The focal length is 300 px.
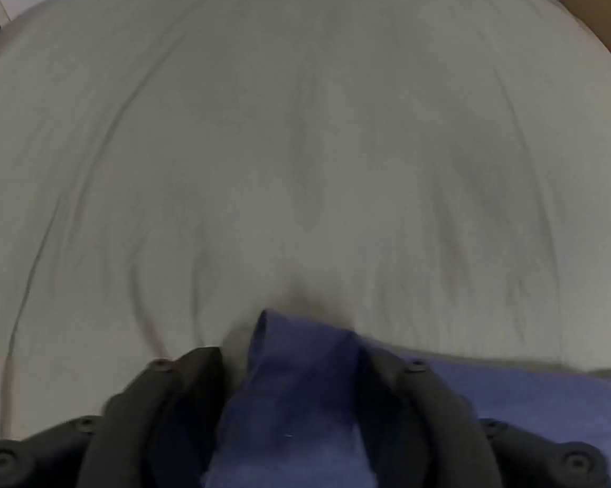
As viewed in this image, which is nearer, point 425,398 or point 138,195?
point 425,398

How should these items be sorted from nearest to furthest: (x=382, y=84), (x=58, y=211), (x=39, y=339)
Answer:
(x=39, y=339) → (x=58, y=211) → (x=382, y=84)

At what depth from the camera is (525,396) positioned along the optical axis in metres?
0.104

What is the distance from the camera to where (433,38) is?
7.57 inches

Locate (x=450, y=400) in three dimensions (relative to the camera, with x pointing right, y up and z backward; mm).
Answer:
(40, -44, -70)

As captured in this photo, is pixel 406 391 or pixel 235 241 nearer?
pixel 406 391

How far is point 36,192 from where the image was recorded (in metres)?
0.121

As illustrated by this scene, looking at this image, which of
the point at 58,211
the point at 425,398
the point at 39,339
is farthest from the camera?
the point at 58,211

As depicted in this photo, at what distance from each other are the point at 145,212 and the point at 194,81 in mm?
92

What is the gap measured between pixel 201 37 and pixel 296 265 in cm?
18.6

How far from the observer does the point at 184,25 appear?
18.6 cm

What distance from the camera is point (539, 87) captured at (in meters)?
0.183

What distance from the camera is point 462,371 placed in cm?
10.1

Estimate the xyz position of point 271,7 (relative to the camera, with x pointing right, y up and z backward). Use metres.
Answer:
(-0.027, 0.200, -0.199)

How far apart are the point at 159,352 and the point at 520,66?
1.096 feet

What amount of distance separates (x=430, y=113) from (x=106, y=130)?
0.618 feet

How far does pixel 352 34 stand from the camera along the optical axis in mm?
184

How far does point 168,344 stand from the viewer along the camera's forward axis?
0.330 feet

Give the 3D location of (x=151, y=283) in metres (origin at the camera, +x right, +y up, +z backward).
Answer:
(-0.061, -0.016, -0.109)

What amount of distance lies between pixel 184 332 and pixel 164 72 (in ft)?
0.534

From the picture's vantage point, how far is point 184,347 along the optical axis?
10.0cm

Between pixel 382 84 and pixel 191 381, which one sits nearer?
pixel 191 381

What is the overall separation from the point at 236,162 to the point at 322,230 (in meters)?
0.052
